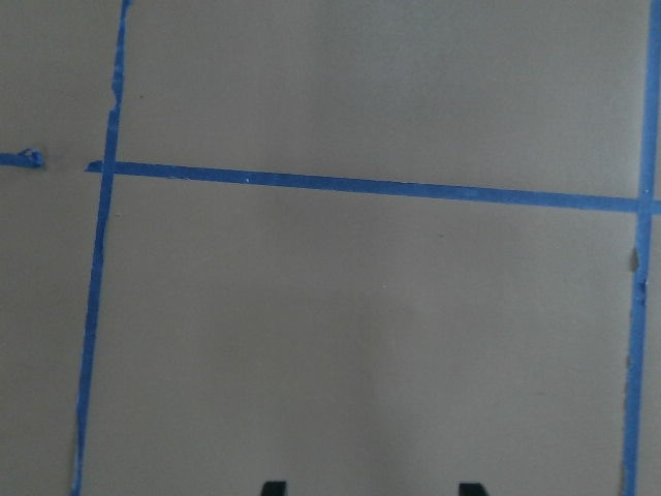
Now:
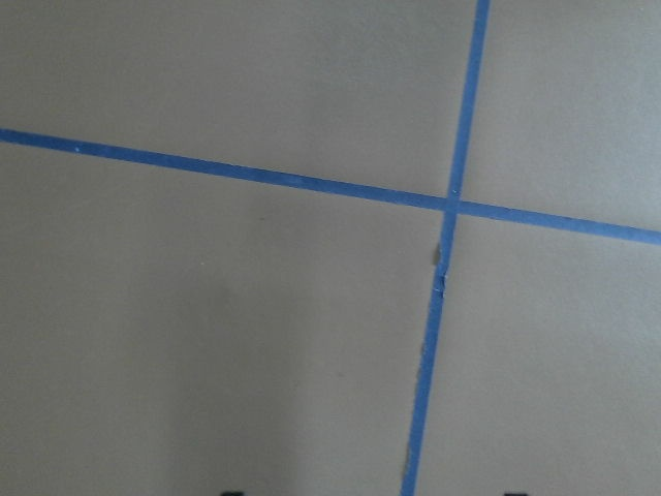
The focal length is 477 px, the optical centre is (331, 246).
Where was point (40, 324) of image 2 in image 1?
[227, 358]
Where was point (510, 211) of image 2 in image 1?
out of view
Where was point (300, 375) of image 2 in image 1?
[496, 396]
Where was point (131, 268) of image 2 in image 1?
[312, 295]
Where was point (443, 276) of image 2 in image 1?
[643, 283]
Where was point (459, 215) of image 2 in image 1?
[654, 216]
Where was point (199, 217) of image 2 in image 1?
[376, 239]
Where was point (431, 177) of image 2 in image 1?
[619, 177]
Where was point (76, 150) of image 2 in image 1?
[247, 181]
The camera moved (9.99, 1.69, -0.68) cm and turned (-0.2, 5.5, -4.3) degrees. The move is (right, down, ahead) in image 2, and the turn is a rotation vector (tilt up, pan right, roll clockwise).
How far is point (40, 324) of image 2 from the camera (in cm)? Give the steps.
In image 1: (227, 358)
Lens distortion: small
With the camera's turn undone = (227, 358) rotated by (0.2, -5.5, 4.3) degrees = (170, 349)
Shift in x = 170 - 40 = 130 px
Pixels from centre = 170 - 331 = -161 px
Depth = (focal length * move right - pixels from centre * move ahead) / shift = (477 * 9.99 - (-161) * (-0.68)) / 130 = (4765.23 - 109.48) / 130 = 4655.75 / 130 = 35.8 cm
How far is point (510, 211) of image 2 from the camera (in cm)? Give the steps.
In image 1: out of view, so can't triangulate
Estimated depth: about 36.7 cm
